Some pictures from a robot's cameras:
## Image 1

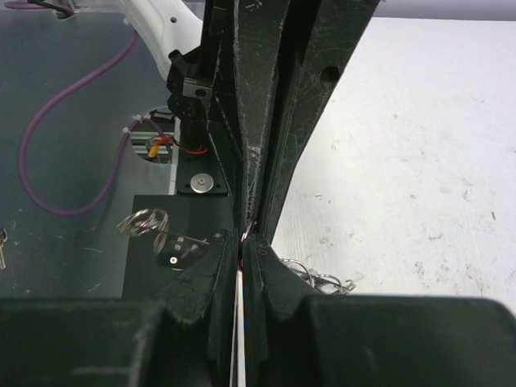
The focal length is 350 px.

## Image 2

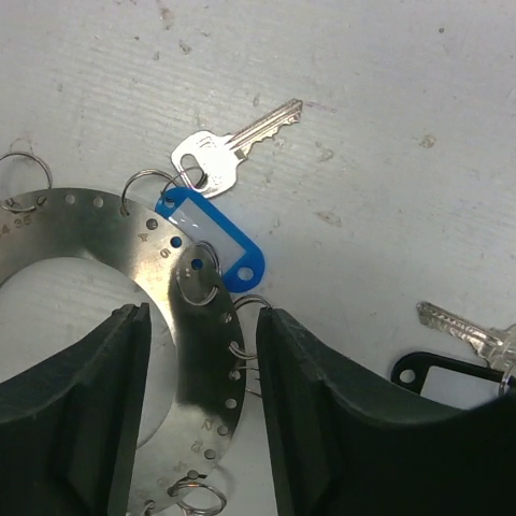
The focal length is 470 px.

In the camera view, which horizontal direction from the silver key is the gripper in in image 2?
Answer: left
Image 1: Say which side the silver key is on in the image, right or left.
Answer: left
